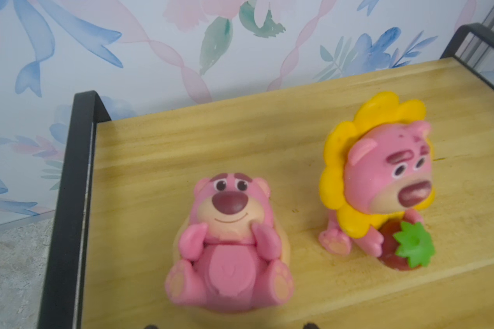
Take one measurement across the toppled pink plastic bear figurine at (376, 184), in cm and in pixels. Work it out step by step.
Physical size ~ 6.3 cm
Opposite edges: (376, 256), (378, 94)
Size in the image = sqrt((378 - 376)**2 + (256 - 94)**2) = 162 px
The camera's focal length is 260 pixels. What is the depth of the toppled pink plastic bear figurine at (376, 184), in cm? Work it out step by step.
Depth = focal length * physical size / size in the image = 260 * 6.3 / 162 = 10.1 cm
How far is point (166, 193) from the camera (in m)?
0.155
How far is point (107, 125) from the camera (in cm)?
18.7
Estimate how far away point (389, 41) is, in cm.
51.7
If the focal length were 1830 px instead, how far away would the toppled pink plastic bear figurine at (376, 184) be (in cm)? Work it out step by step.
Depth = focal length * physical size / size in the image = 1830 * 6.3 / 162 = 71.2 cm
